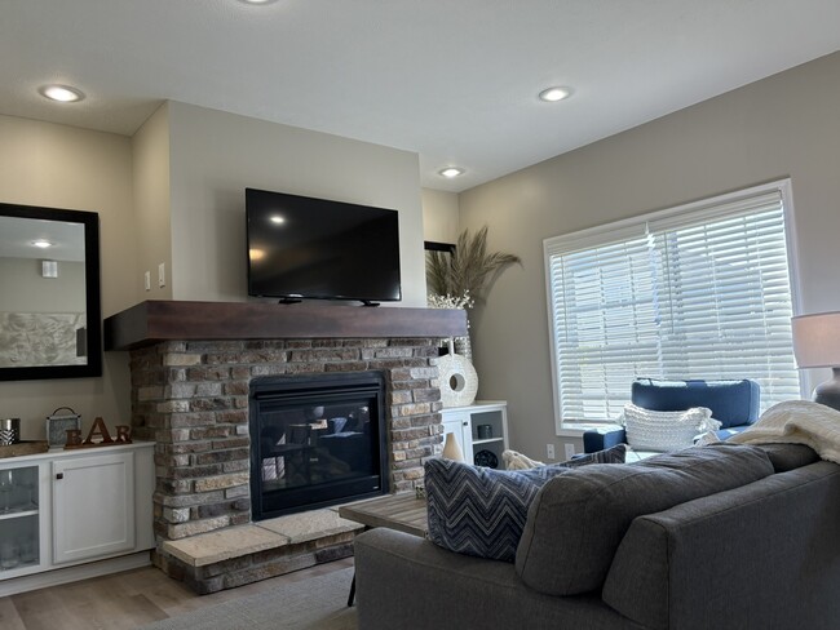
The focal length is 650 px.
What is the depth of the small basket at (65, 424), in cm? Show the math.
Endpoints: (62, 406), (62, 447)
Real span: about 23.2 cm
Apparent span = 447 - 406 = 41 px
Depth = focal length * real span / apparent span = 650 * 23.2 / 41 = 367.8 cm
